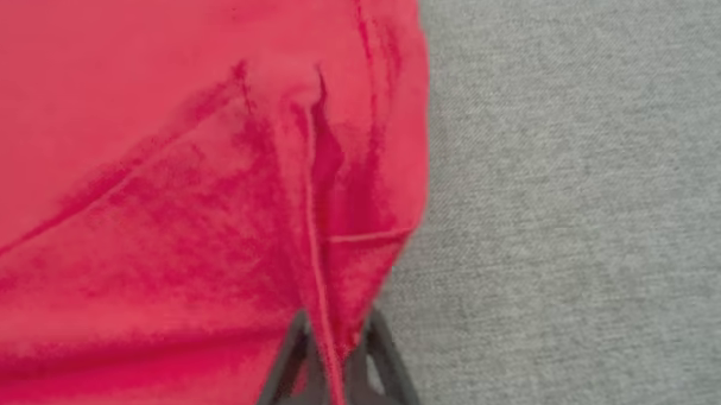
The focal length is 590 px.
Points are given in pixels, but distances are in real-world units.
Question: Compute the norm of the vector from point column 183, row 163 to point column 174, row 251.
Answer: 0.7 inches

Question: Order point column 105, row 265 and point column 538, row 88 by distance to the camera: which is closest?
Answer: Point column 105, row 265

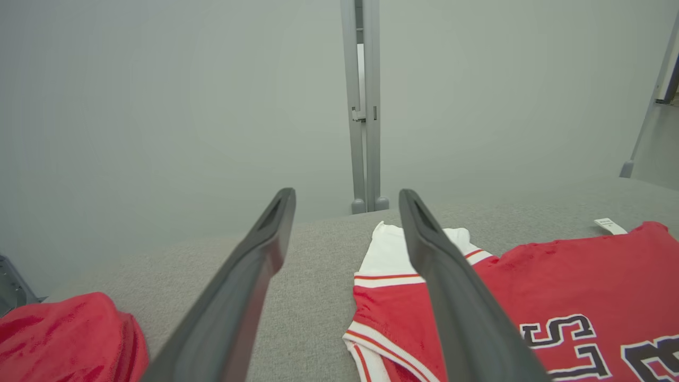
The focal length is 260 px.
Question: Compute the norm of the vector from point column 137, row 21 to point column 421, row 356.
Answer: 29.3 inches

Question: Order point column 137, row 21 and point column 446, row 165 by distance to the camera: which is closest?
Answer: Point column 137, row 21

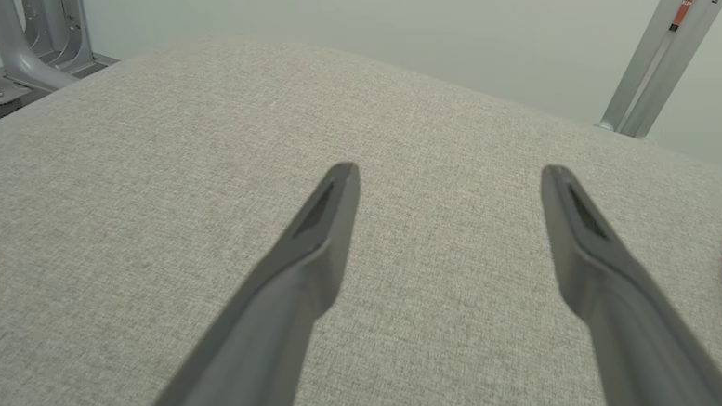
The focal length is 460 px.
Question: Compute the norm of the vector from point column 560, row 81 to point column 535, row 339.
Answer: 23.1 inches

Question: Order point column 14, row 344 and point column 715, row 402 by distance to the camera: which is closest?
Answer: Point column 715, row 402

